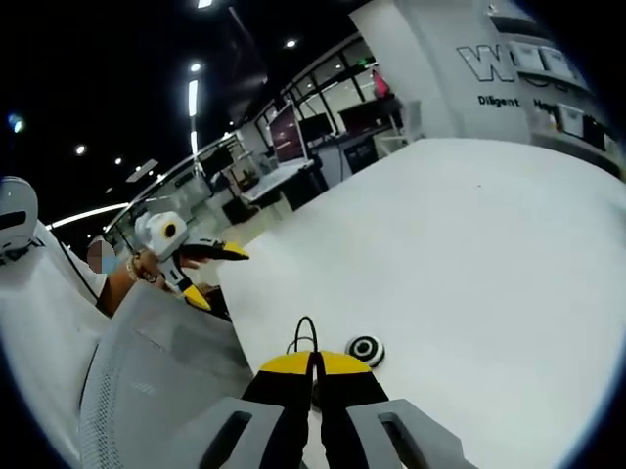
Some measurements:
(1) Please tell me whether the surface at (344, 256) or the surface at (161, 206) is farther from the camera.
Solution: the surface at (161, 206)
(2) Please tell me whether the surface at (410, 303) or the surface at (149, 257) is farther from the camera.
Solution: the surface at (149, 257)
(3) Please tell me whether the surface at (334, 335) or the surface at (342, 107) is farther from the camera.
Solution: the surface at (342, 107)
